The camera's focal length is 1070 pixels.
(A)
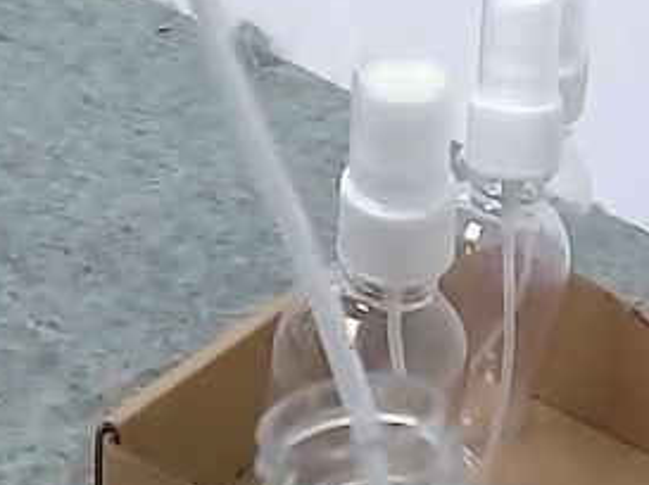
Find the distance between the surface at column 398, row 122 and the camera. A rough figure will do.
19 cm.
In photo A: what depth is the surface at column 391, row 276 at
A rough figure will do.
21 cm.
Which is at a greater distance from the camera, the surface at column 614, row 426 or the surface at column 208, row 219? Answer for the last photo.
The surface at column 208, row 219.
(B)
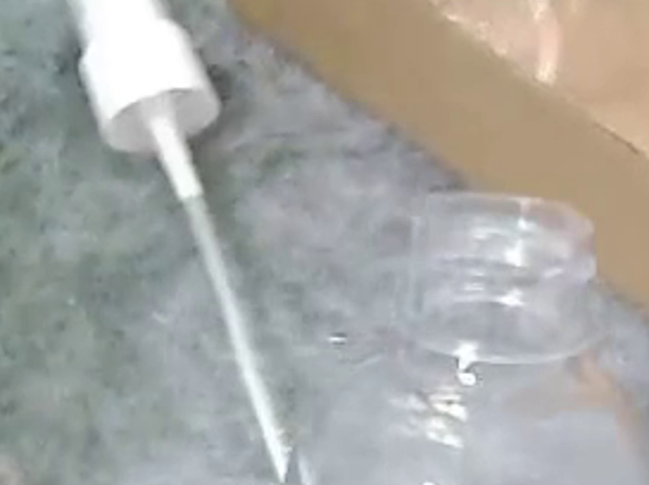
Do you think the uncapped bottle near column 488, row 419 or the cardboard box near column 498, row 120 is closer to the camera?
The uncapped bottle.
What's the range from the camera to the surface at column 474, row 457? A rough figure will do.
12 cm.
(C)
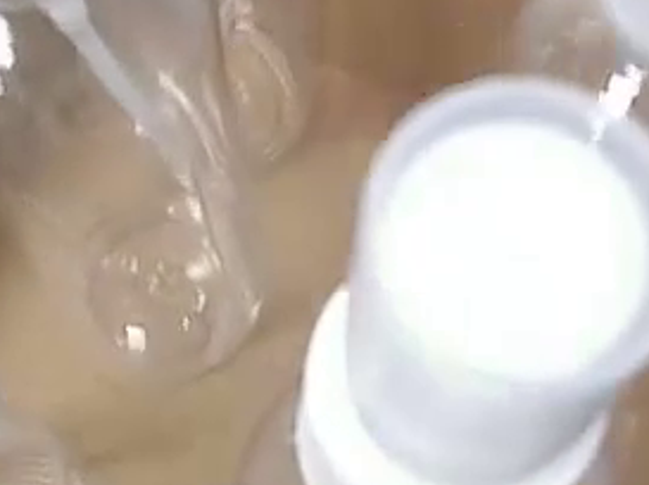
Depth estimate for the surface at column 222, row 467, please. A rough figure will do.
24 cm.
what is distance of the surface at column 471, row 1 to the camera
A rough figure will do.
26 cm.
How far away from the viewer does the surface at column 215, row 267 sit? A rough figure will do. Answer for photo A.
39 cm.
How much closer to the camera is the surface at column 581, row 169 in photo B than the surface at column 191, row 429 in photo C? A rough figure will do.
4 cm.
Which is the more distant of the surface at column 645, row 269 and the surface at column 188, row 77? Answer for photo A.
The surface at column 188, row 77.
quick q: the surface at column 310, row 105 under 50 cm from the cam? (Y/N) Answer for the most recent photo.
Y.
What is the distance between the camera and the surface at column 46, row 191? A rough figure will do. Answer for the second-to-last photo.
23 cm.
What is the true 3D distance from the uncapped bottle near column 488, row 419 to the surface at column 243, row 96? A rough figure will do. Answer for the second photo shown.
13 cm.
